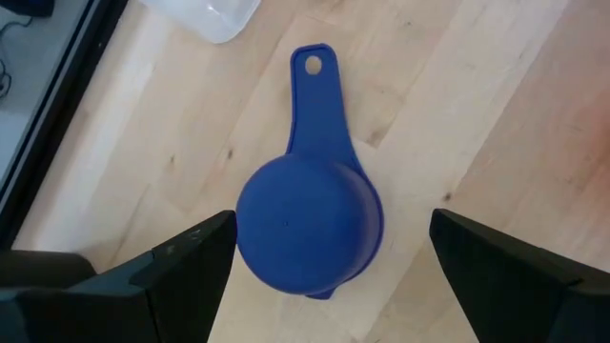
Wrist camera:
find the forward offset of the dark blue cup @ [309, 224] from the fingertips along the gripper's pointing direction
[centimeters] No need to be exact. About 3 centimeters, forward only.
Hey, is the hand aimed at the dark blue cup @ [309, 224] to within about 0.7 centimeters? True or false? false
